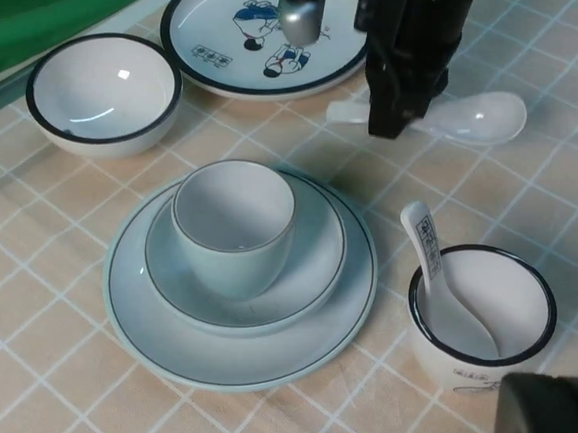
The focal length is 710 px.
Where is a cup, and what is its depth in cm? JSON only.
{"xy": [233, 203], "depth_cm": 43.4}
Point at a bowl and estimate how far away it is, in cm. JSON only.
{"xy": [103, 92], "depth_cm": 56.1}
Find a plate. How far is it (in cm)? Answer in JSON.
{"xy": [226, 45], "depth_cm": 63.0}
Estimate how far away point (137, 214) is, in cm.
50.0
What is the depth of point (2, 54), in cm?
60.9
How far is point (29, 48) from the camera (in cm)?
62.7
